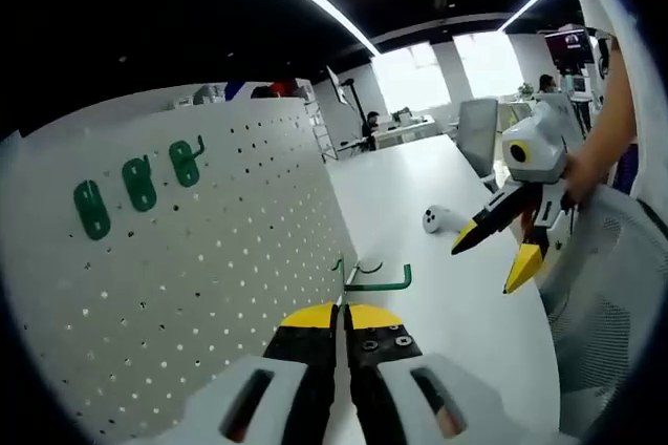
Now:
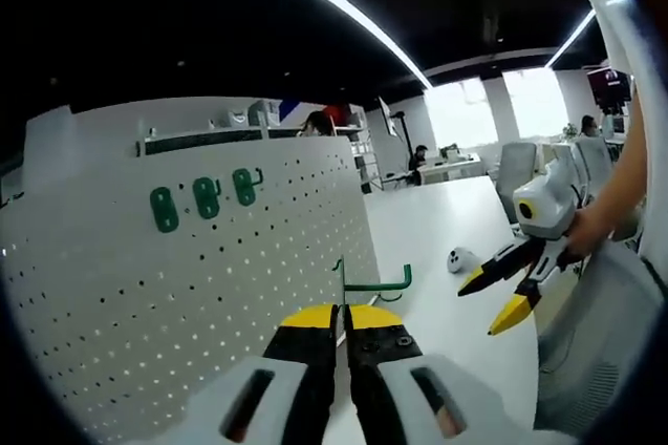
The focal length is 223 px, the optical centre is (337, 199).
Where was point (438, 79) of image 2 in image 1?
[386, 45]
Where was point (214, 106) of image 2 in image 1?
[160, 100]
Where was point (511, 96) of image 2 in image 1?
[462, 58]
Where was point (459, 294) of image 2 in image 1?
[453, 252]
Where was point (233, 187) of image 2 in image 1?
[171, 166]
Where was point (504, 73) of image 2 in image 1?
[455, 37]
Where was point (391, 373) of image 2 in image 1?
on the gripper
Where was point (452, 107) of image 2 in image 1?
[401, 72]
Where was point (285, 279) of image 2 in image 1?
[252, 270]
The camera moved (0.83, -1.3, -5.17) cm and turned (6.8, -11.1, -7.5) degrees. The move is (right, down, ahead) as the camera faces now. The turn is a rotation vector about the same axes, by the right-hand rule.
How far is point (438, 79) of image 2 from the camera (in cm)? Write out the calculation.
In image 1: (386, 45)
Lens distortion: too large to triangulate
Estimated depth ~ 461.9 cm
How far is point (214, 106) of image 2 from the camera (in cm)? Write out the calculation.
In image 1: (160, 100)
Lens distortion: too large to triangulate
Estimated depth ~ 248.2 cm
